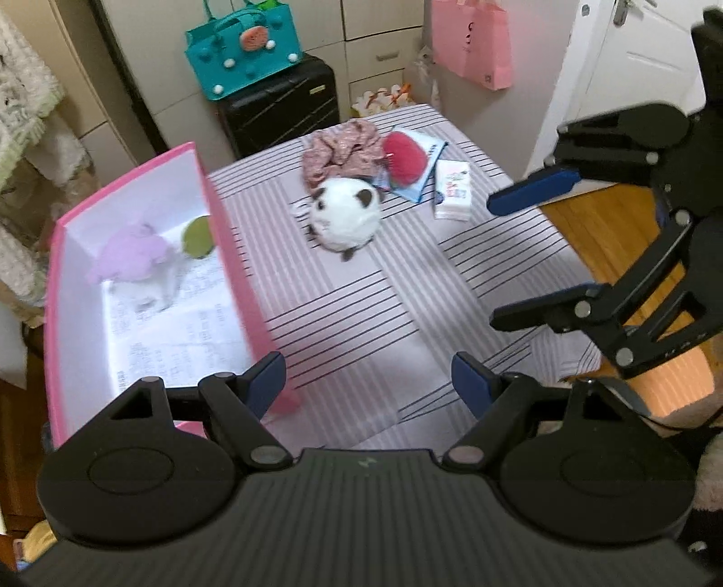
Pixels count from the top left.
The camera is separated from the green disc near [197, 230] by 34cm.
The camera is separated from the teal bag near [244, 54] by 69cm.
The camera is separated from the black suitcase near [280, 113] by 84cm.
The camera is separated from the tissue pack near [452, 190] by 37cm.
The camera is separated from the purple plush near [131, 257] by 27cm.
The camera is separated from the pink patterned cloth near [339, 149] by 34cm.
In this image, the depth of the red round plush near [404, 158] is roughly 36cm.
